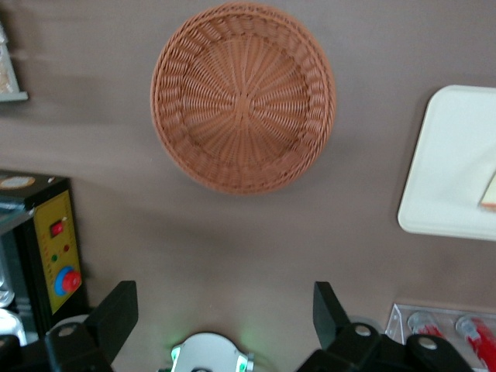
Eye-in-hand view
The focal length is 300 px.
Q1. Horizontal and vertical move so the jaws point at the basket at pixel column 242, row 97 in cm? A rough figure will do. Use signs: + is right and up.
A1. [+0, +15]

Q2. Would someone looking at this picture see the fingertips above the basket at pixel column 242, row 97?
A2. No.

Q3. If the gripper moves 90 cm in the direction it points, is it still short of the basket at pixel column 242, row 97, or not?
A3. No.

